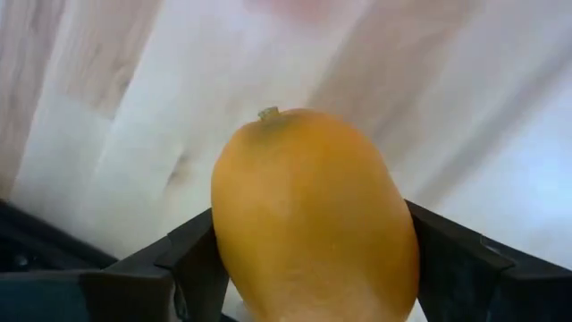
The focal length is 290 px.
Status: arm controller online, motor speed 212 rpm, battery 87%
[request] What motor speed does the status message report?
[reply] The reported motor speed is 212 rpm.
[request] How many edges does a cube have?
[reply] Twelve edges
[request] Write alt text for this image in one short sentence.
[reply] An orange fruit with a small stem nub sits between dark gripper fingers above a pale wooden surface.
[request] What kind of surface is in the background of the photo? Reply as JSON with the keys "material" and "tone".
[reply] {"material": "wood or wood-look", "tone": "light"}
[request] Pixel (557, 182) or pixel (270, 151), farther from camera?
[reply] Pixel (557, 182).
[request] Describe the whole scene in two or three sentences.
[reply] A rounded orange fruit fills the lower middle of the view, with dark gripper parts on either side of it. Behind it is a blurry, light wood-grain surface with darker streaks. A soft pinkish blur shows at the top edge.
